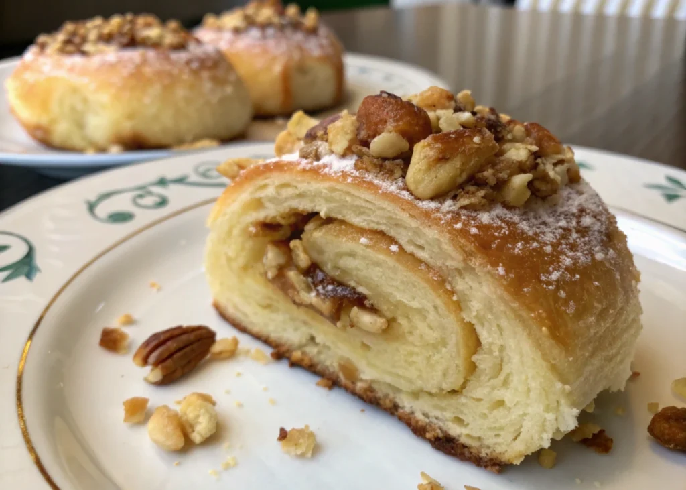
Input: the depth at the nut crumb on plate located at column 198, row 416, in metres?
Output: 0.222 m
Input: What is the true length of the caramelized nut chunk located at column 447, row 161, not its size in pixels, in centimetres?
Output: 2.2 cm
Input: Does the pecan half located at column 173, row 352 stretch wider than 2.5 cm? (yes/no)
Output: No
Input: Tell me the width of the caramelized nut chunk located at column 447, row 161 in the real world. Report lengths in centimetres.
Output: 1.3 cm
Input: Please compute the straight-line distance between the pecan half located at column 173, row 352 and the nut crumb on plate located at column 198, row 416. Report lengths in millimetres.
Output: 23 mm
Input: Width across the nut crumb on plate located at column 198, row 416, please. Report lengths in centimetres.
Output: 0.9 cm
